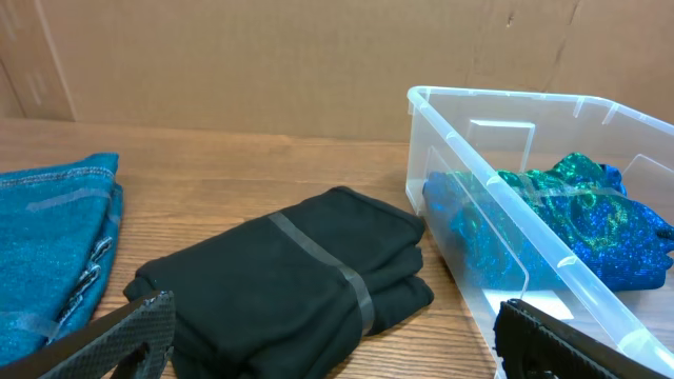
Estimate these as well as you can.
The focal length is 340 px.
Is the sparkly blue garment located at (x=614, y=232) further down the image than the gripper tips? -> no
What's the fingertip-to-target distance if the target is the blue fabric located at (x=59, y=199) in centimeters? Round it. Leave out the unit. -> 35
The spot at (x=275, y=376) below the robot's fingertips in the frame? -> yes
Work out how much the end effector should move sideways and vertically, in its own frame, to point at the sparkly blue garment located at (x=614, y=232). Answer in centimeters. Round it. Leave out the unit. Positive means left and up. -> (-26, -10)
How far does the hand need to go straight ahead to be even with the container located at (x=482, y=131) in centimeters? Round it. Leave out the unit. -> 37
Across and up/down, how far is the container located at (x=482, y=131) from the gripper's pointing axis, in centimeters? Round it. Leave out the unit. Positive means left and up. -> (-19, -6)
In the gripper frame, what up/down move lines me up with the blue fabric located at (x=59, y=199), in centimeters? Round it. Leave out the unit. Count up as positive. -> -8
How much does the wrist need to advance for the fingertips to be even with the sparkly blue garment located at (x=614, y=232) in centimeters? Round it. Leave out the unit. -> 20
